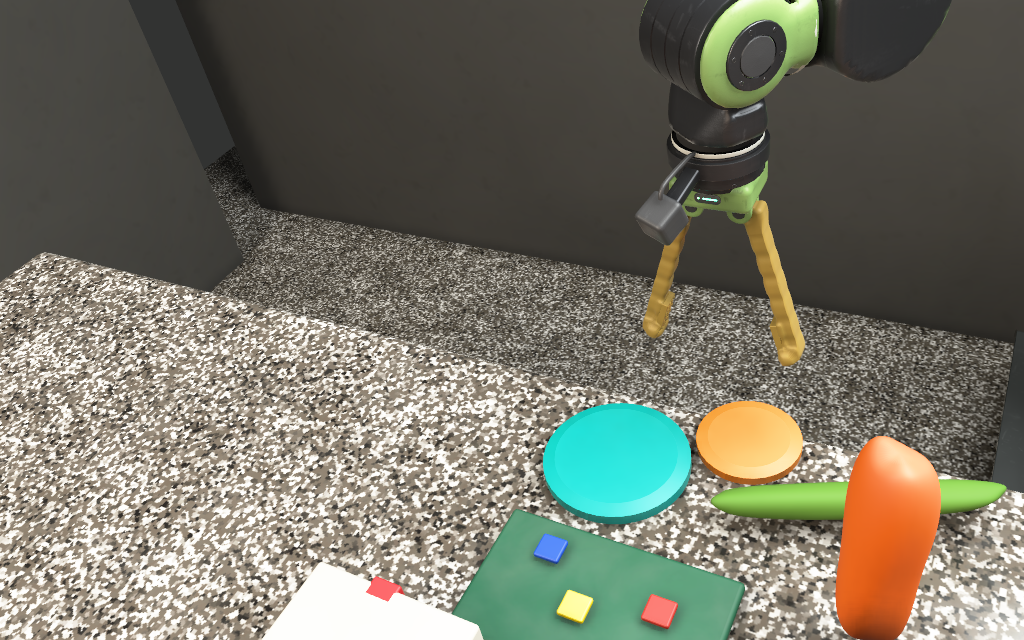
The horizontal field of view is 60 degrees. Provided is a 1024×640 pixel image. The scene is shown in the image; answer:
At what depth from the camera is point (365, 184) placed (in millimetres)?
2547

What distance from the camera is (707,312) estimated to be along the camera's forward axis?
2123mm

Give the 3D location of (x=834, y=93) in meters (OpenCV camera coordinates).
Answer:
(0.627, -0.440, 1.723)

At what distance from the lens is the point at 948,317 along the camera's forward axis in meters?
1.922

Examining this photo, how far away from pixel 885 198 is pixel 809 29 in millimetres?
1402

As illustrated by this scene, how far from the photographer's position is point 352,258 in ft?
8.371

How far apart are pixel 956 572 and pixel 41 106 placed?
6.710 feet

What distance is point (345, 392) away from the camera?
91.8cm

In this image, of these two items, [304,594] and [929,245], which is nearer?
[304,594]

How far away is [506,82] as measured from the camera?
207.9cm

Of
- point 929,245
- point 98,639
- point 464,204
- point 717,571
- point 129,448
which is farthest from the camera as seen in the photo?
point 464,204

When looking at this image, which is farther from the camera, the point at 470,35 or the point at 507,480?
the point at 470,35

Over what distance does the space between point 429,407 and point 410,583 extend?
0.201 metres

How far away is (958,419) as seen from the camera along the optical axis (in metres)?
1.760

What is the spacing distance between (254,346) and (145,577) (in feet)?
0.984

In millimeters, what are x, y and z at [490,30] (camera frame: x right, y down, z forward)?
(-49, -656, 2006)

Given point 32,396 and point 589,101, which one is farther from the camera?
point 589,101

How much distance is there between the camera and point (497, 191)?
2.318m

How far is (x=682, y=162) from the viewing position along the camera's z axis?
22.95 inches

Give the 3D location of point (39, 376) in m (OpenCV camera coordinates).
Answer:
(-0.547, 0.065, 1.026)

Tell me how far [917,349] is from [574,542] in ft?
4.802

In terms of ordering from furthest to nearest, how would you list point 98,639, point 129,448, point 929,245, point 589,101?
point 589,101, point 929,245, point 129,448, point 98,639

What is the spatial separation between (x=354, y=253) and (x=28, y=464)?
1.691 meters
